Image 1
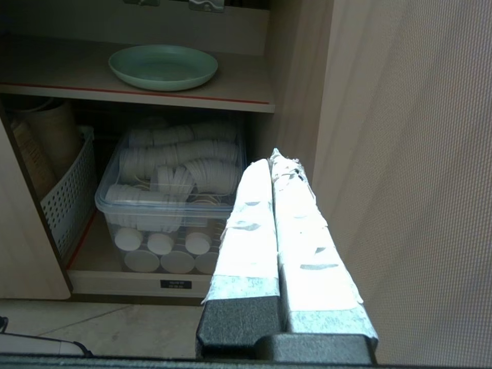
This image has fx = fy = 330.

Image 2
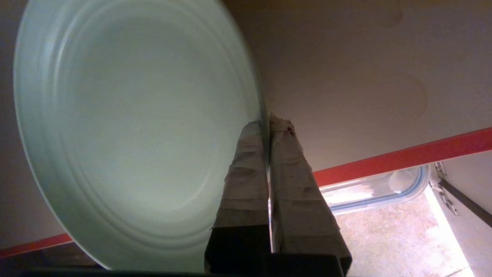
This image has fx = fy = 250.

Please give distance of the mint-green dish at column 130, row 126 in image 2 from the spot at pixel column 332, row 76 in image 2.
Straight-line distance, the mint-green dish at column 130, row 126 in image 2 to the spot at pixel column 332, row 76 in image 2: 15.0 centimeters.
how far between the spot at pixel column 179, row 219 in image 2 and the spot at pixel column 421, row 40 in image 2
The actual distance between the spot at pixel column 179, row 219 in image 2 and the spot at pixel column 421, row 40 in image 2 is close to 18.5 centimeters.
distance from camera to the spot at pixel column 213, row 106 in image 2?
Relative to the camera, the spot at pixel column 213, row 106 in image 2 sits at a depth of 16.4 centimeters.
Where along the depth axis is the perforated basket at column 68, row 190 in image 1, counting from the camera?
The camera sees the perforated basket at column 68, row 190 in image 1 at a depth of 75.9 centimeters.
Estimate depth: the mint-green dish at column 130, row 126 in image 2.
The distance between the lens and the mint-green dish at column 130, row 126 in image 2 is 19.5 centimeters.
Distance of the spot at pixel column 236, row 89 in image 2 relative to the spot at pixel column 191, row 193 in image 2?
Taking depth into account, the spot at pixel column 191, row 193 in image 2 and the spot at pixel column 236, row 89 in image 2 are 8.6 centimeters apart.
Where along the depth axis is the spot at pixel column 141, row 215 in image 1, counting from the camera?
The camera sees the spot at pixel column 141, row 215 in image 1 at a depth of 65.1 centimeters.
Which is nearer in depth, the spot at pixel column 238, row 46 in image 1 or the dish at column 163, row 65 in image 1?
Of the two, the spot at pixel column 238, row 46 in image 1 and the dish at column 163, row 65 in image 1, the one nearest the camera is the dish at column 163, row 65 in image 1.
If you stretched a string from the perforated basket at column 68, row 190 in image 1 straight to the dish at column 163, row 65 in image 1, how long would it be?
The Euclidean distance from the perforated basket at column 68, row 190 in image 1 to the dish at column 163, row 65 in image 1 measures 36.3 centimeters.
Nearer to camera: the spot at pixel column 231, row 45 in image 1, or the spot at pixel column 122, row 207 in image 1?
Between the spot at pixel column 122, row 207 in image 1 and the spot at pixel column 231, row 45 in image 1, the nearer to the camera turns out to be the spot at pixel column 122, row 207 in image 1.
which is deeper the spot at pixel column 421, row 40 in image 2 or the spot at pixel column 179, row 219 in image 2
Measured from the camera, the farther of the spot at pixel column 421, row 40 in image 2 and the spot at pixel column 179, row 219 in image 2 is the spot at pixel column 179, row 219 in image 2.
